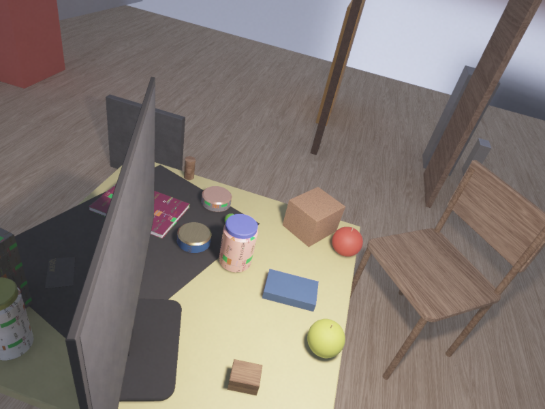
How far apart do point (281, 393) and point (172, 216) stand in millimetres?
537

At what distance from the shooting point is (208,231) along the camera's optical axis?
1054 mm

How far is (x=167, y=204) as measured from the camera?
3.737 feet

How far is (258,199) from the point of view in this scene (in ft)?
4.128

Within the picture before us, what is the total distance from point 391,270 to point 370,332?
46.7cm

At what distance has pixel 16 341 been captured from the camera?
72.5 cm

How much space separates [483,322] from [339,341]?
170.1 cm

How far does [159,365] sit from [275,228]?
50.6cm

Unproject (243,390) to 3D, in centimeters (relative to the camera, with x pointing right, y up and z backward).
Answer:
(-5.4, -34.9, -77.5)

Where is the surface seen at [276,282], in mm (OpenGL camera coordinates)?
(9, -184, -975)

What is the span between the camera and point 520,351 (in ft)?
6.824

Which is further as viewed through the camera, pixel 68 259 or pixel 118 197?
pixel 68 259

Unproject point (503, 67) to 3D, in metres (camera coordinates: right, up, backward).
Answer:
(1.297, 0.772, -2.326)

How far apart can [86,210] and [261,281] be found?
0.496 metres

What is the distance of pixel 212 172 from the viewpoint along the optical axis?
279.8 centimetres

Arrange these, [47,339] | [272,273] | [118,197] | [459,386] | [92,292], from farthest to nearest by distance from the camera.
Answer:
[459,386] → [272,273] → [47,339] → [118,197] → [92,292]

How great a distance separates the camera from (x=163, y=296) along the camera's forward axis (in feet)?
3.004

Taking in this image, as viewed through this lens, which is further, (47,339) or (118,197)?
(47,339)

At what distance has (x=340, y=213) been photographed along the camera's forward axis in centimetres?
115.2

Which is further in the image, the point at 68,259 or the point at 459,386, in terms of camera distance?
the point at 459,386

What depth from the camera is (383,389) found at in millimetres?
1776

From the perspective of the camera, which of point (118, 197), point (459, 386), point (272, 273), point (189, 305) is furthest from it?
point (459, 386)

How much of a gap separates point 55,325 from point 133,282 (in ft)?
0.890
